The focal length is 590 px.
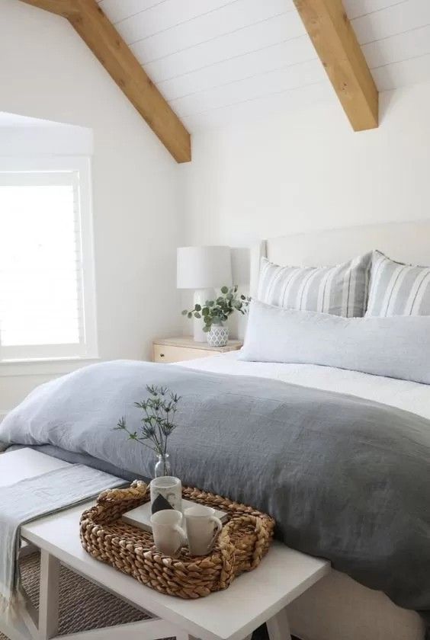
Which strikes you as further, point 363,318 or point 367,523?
point 363,318

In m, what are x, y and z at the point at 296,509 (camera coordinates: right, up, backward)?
(0.19, -0.43, -1.34)

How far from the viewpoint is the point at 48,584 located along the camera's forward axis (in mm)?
1475

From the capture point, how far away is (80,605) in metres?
1.82

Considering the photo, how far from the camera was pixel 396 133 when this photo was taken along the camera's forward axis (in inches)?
123

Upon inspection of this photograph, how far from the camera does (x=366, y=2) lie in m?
2.79

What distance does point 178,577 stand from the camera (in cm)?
117

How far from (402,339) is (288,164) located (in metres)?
1.71

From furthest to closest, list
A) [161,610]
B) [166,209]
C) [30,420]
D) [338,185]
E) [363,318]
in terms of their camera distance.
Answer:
1. [166,209]
2. [338,185]
3. [363,318]
4. [30,420]
5. [161,610]

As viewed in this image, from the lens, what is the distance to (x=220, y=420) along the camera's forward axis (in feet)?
5.26

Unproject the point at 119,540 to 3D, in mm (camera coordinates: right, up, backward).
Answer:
(-212, -490, -1302)

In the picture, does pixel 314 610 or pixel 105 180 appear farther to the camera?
pixel 105 180

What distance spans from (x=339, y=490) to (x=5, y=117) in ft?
10.3

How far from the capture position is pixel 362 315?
9.14 feet

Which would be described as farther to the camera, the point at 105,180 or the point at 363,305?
the point at 105,180

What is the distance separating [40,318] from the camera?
3.90m

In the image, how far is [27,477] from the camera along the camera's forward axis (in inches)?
71.4

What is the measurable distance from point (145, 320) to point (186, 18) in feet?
6.47

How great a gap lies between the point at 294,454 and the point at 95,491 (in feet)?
2.04

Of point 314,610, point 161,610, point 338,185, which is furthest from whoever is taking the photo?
point 338,185

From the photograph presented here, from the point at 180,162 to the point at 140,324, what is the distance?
4.03ft

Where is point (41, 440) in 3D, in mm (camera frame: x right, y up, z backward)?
(-610, -425, -2062)

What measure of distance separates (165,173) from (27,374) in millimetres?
1724
